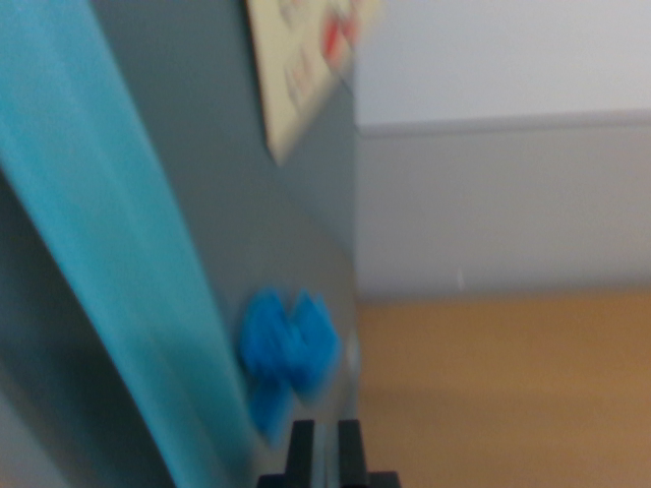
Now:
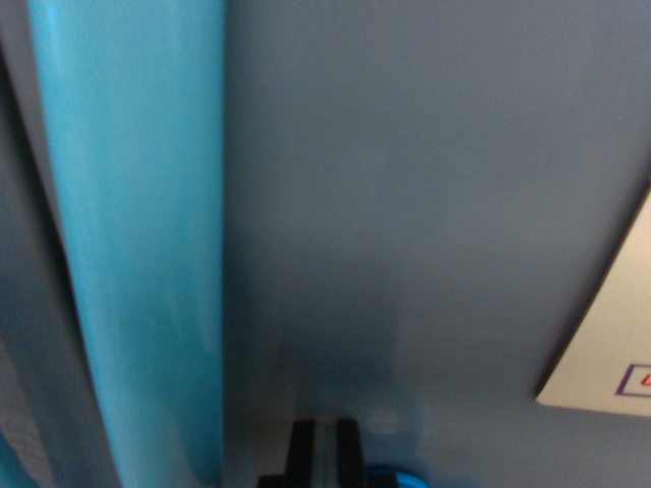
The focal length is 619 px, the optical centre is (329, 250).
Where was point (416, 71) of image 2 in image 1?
out of view
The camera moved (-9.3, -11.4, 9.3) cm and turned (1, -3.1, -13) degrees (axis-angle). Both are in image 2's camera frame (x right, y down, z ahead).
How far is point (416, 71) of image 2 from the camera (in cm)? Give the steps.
Same point in image 1: out of view, so can't triangulate
Depth ≈ 10.7 cm
